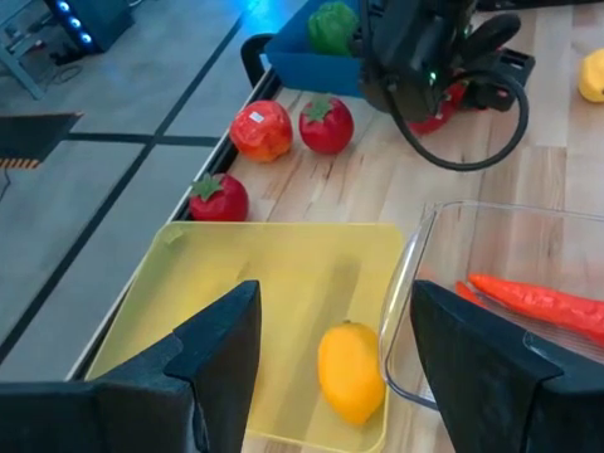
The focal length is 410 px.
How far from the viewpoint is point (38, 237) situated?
196.0cm

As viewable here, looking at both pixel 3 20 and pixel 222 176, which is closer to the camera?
pixel 222 176

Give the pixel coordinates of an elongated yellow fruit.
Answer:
(349, 370)

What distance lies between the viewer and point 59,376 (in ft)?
4.777

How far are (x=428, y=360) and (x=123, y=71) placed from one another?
3197mm

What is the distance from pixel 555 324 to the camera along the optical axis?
1.047ft

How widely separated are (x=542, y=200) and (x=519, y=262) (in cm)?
7.8

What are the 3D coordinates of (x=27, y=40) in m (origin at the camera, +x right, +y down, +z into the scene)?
(-2.055, -1.386, 3.009)

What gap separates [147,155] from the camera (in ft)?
6.950

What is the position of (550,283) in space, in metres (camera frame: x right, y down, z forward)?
(0.218, 0.050, 0.356)

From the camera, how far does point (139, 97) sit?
2526 millimetres

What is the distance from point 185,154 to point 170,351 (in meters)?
2.082

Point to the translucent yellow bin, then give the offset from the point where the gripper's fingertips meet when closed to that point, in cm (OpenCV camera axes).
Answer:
[185, 287], offset (-14.0, 4.8, 34.5)

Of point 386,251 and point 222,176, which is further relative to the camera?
point 222,176

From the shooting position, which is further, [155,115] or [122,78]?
[122,78]

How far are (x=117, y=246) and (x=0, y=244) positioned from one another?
0.736 meters

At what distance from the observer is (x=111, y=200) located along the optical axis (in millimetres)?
1973

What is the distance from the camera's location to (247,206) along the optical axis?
483mm

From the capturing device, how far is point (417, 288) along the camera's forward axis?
10.2 cm
